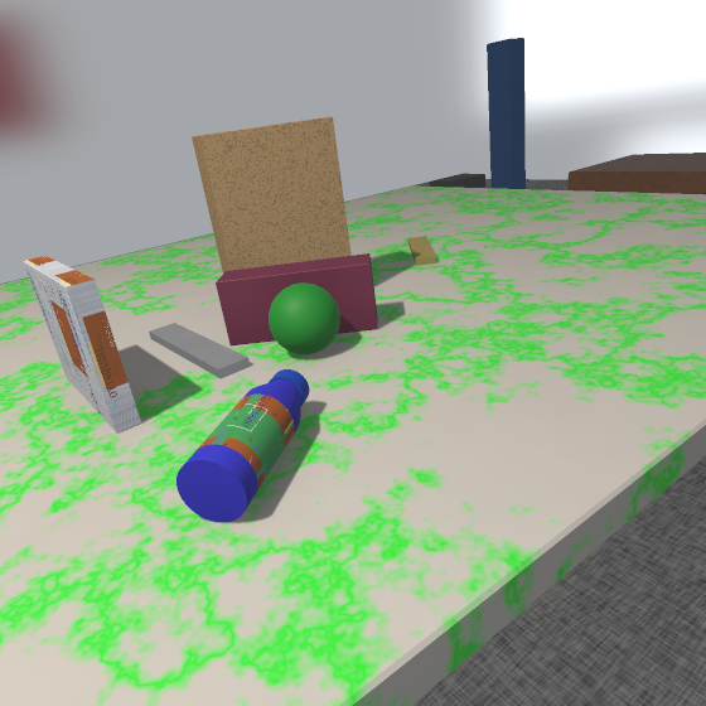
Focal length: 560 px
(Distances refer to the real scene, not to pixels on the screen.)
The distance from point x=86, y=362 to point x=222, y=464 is 193 millimeters.
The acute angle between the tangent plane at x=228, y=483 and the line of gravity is 0°.
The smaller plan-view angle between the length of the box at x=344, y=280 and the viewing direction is 85°.
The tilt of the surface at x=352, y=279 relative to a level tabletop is 90°.
